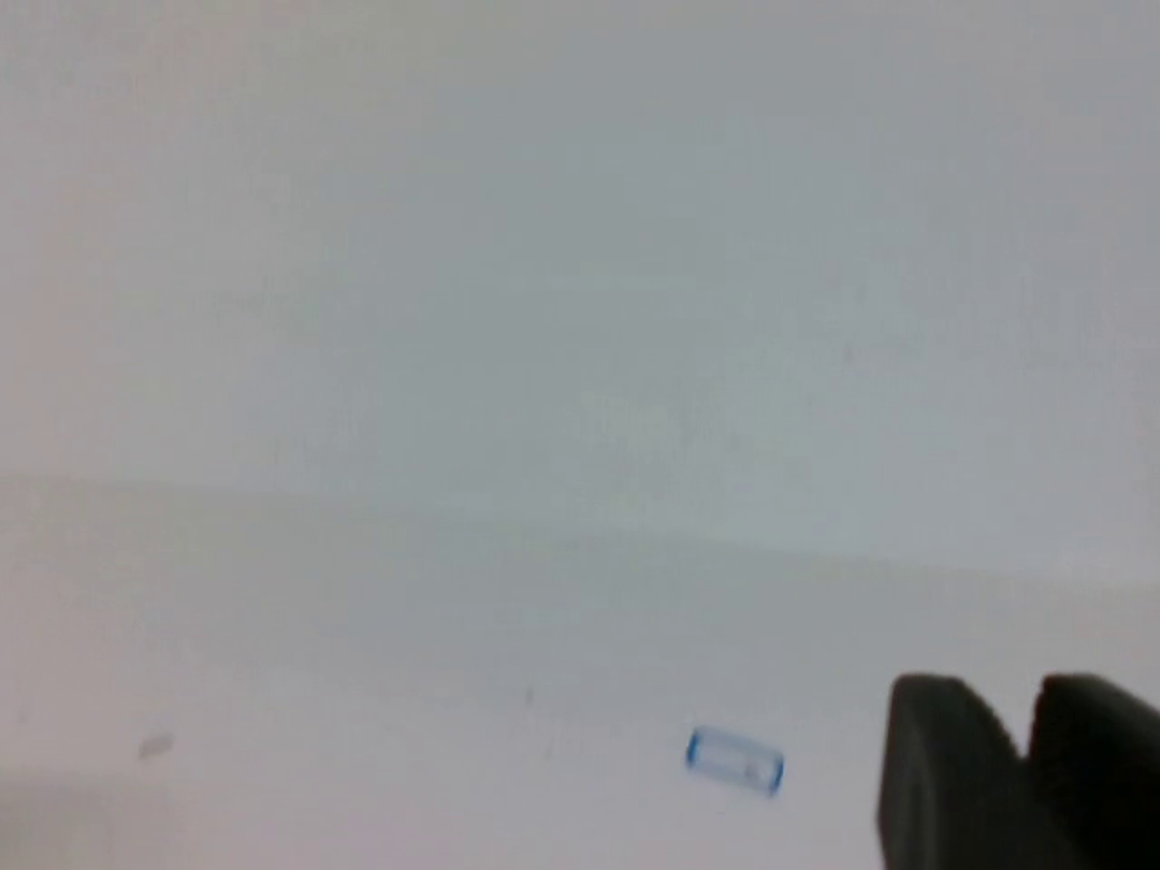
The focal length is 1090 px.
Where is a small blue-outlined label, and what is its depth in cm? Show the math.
Position in the image: (734, 760)
Opposite edges: (688, 744), (781, 774)
Apparent span = √((781 − 688)² + (774 − 744)²) = 98 px
Physical span ≈ 3.7 cm
Distance = focal length × physical span ÷ apparent span = 1090 × 3.7 ÷ 98 = 41.2 cm
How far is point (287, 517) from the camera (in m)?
0.539
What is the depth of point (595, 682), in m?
0.457
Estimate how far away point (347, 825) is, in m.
0.372
